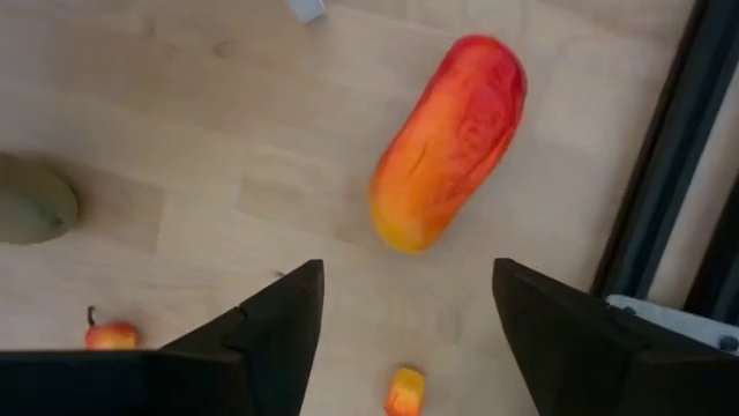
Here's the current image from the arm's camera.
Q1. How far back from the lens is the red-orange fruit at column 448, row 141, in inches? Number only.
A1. 7

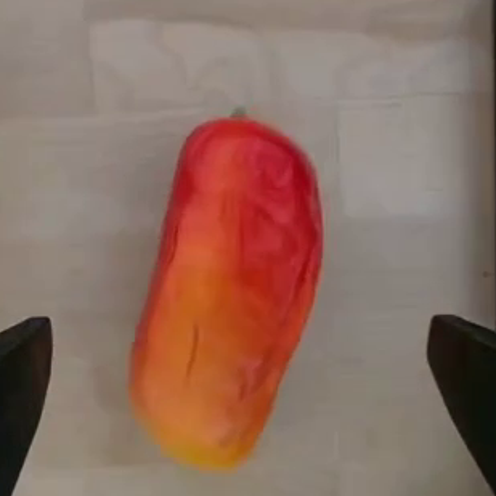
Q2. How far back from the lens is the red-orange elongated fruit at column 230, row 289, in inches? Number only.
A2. 6

